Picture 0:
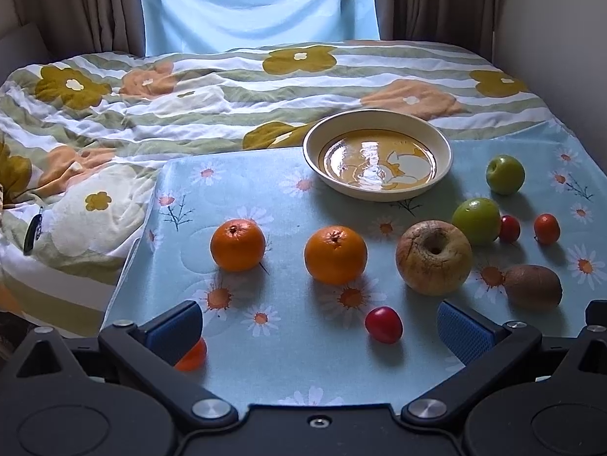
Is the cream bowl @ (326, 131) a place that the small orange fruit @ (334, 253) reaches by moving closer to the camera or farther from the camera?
farther

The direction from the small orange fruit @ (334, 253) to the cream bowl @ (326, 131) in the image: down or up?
up

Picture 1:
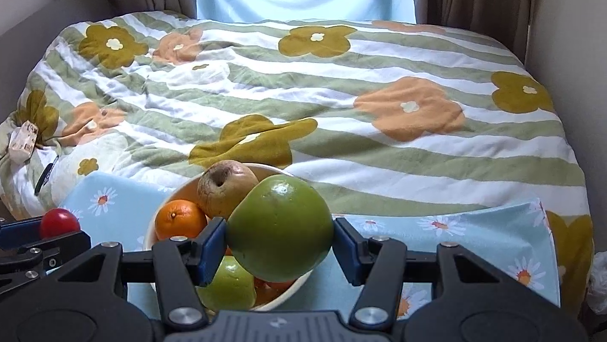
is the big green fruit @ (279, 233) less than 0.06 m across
yes

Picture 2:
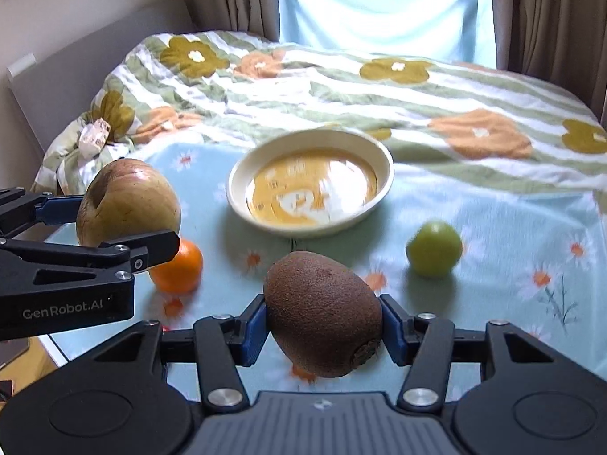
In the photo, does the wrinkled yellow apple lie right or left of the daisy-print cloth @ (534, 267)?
left

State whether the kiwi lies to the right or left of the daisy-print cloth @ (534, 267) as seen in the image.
left

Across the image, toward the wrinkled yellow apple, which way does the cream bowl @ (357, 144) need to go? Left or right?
left

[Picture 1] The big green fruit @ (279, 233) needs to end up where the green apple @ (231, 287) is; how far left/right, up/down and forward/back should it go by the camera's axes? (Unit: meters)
0.038 m left, 0.082 m down and 0.124 m forward

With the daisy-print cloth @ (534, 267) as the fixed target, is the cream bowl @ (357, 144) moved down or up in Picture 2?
down

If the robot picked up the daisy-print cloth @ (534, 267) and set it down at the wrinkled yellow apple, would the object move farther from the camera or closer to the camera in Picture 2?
closer

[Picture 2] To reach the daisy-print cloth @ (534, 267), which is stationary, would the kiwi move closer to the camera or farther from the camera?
farther

